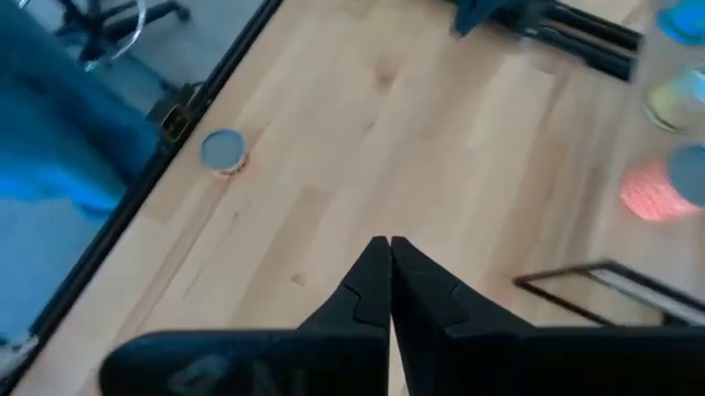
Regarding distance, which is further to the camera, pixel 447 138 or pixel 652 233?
pixel 447 138

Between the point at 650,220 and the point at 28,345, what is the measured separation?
28.54 inches

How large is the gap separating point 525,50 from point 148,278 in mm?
689

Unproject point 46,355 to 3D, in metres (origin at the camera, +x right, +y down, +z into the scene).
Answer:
(-0.376, 0.199, 0.435)

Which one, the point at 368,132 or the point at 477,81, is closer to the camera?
the point at 368,132

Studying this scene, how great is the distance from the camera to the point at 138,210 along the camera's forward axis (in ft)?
1.64

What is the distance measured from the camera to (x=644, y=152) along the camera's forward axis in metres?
0.39

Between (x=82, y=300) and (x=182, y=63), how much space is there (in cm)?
132.2

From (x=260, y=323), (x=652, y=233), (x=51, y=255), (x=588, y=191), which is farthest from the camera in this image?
(x=51, y=255)

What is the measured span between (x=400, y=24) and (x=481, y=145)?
0.26 metres

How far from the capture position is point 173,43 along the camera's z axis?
1540 mm

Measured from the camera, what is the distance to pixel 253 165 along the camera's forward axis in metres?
0.52

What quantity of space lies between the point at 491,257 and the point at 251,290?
332 millimetres

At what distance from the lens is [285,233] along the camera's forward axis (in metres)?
0.49

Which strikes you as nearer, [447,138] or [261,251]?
[261,251]

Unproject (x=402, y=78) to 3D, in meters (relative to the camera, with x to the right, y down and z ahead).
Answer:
(0.084, -0.191, 0.579)

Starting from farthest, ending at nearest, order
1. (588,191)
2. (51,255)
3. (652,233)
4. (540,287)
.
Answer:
(51,255) > (588,191) > (540,287) > (652,233)

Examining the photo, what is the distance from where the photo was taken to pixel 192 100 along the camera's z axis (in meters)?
0.53

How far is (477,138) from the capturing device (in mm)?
552

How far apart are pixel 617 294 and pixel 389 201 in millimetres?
340

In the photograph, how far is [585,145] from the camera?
1.826 feet

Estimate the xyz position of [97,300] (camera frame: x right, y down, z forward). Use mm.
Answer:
(-329, 137, 457)

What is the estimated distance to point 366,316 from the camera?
2.40 inches
